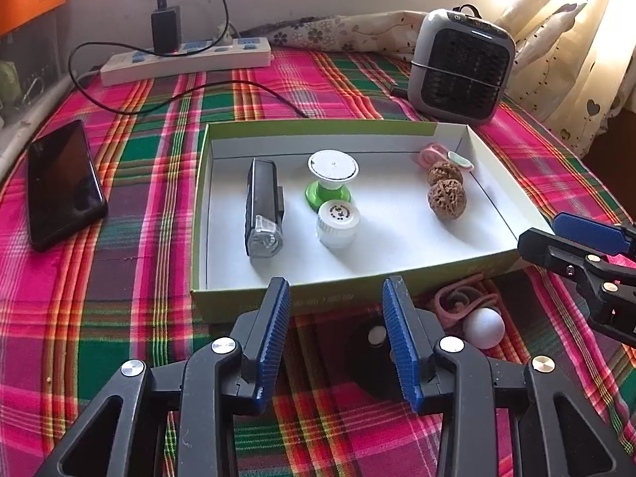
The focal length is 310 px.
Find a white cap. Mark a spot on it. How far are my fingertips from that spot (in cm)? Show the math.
Where the fingertips would meet: pixel (334, 287), depth ≈ 13.1 cm
White cap: pixel (336, 226), depth ≈ 19.0 cm
Forward = object depth - fingertip depth = 19.0 - 13.1 = 5.9 cm
Right of the fingertips ≈ 0.1 cm
Down from the fingertips ≈ -2.3 cm
Distance = sqrt(forward^2 + right^2 + down^2) = sqrt(5.9^2 + 0.1^2 + (-2.3)^2) = 6.3 cm
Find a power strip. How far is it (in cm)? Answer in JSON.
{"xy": [246, 52], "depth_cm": 38.4}
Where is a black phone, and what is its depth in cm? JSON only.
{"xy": [66, 198], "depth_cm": 18.0}
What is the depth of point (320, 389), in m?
0.139
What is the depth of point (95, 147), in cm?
23.8
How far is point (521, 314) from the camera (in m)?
0.184
